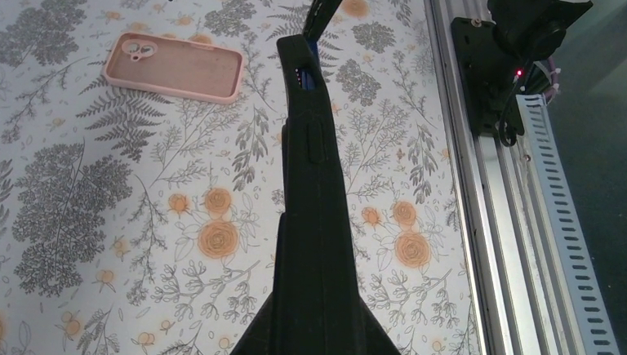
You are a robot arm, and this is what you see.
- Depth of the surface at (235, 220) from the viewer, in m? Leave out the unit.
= 0.361
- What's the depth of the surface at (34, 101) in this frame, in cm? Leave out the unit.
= 37.7
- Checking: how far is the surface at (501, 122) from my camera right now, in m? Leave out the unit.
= 0.446
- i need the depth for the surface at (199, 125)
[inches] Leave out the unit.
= 15.7
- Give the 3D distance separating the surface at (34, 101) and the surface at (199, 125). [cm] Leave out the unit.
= 17.8
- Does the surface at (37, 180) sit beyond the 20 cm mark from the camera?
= Yes
